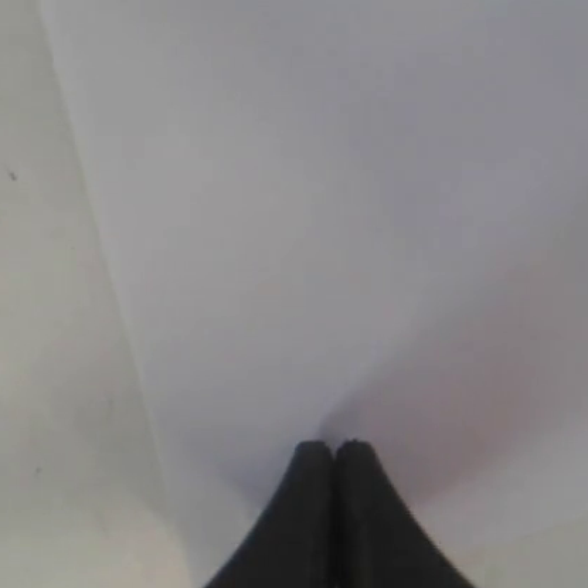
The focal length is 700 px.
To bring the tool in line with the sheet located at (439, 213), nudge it right.
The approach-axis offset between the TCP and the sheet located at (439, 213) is 20 mm.
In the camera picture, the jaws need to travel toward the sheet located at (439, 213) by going up.
